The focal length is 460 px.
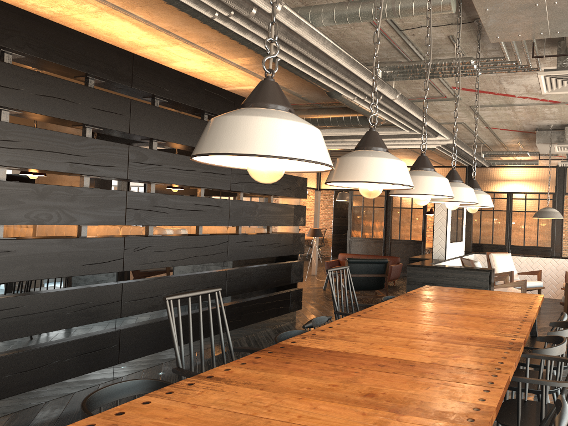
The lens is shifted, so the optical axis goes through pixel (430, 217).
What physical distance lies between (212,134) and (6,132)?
3.00 meters

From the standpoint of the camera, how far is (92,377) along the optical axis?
3.69 meters

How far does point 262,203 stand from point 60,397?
8.83 ft

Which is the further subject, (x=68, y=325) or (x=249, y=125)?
(x=68, y=325)

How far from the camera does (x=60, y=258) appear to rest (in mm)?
3380

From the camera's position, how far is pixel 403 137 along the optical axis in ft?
23.3

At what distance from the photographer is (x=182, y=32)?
14.1ft

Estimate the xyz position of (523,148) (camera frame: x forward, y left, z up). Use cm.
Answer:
(1009, -203, 150)

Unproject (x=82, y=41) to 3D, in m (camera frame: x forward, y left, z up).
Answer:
(3.48, 2.62, 1.32)

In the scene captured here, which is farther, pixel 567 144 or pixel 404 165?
pixel 567 144

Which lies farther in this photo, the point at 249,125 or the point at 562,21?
the point at 562,21

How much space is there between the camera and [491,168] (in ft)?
33.8

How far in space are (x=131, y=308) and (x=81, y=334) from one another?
407 millimetres

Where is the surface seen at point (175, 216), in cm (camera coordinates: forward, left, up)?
(434, 240, 1)

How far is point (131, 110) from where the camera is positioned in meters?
3.87

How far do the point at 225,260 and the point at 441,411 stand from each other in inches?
162

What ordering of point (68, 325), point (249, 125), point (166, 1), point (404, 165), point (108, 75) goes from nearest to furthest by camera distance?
point (249, 125) → point (404, 165) → point (166, 1) → point (68, 325) → point (108, 75)

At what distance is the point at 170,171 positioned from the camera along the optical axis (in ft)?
14.0

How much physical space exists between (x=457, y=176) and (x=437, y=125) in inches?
131

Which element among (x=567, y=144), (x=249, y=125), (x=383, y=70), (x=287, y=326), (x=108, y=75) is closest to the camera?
(x=249, y=125)

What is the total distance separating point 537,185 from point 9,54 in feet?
28.3

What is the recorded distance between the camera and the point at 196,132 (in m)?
4.55

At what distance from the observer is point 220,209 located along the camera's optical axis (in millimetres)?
4892
